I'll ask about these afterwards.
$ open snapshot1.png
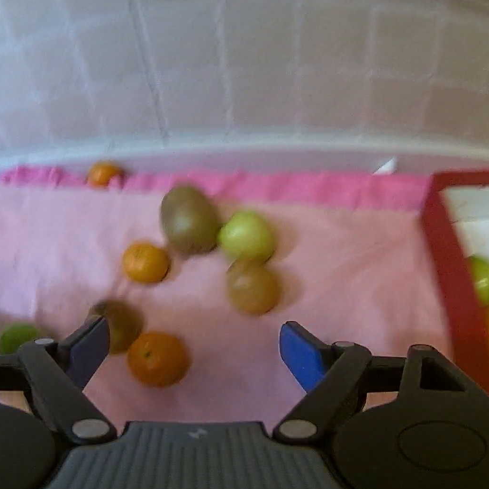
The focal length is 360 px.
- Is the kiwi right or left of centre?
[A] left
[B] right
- A
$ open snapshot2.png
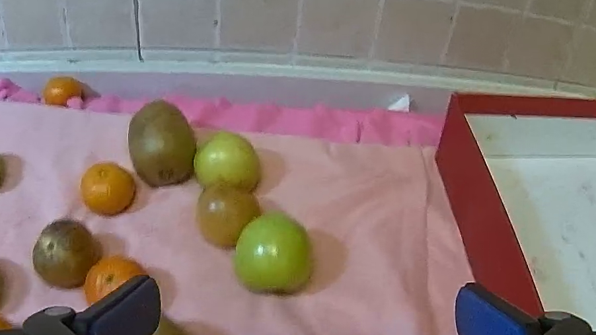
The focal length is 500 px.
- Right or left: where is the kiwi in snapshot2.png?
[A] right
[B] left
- B
